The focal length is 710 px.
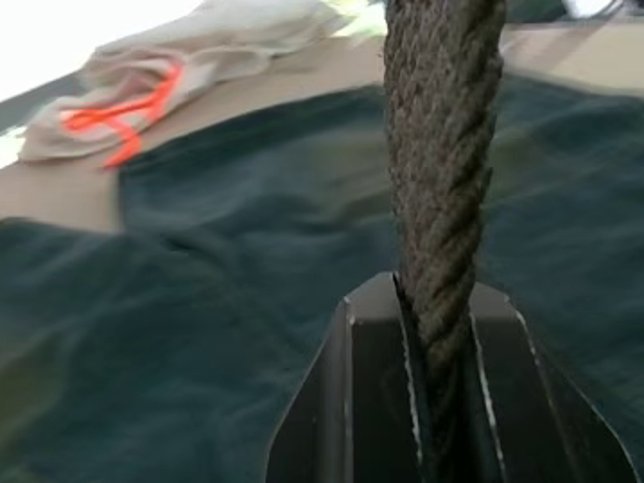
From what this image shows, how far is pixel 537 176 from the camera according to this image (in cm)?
34.1

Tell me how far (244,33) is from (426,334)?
0.633 metres

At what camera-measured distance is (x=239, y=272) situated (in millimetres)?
309

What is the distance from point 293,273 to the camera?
0.302m

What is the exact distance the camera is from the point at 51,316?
0.321m

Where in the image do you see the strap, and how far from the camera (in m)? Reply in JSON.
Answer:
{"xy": [440, 182], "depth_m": 0.067}

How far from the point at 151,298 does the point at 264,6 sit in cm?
46.2

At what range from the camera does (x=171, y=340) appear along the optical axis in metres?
0.280

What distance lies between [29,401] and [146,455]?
0.068m

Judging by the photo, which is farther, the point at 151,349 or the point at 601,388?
the point at 151,349

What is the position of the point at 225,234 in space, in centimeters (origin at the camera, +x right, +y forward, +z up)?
(-4.6, 33.9, 0.3)

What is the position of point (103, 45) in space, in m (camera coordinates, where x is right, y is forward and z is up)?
(-0.197, 0.649, 0.176)

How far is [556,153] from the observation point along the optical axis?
36.1 cm

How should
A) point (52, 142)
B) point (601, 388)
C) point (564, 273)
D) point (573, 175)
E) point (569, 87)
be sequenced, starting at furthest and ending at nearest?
point (52, 142) → point (569, 87) → point (573, 175) → point (564, 273) → point (601, 388)

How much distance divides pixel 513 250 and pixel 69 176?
353 millimetres

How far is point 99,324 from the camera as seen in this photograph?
30.1 centimetres

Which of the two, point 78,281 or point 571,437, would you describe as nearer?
point 571,437

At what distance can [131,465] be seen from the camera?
23.0cm
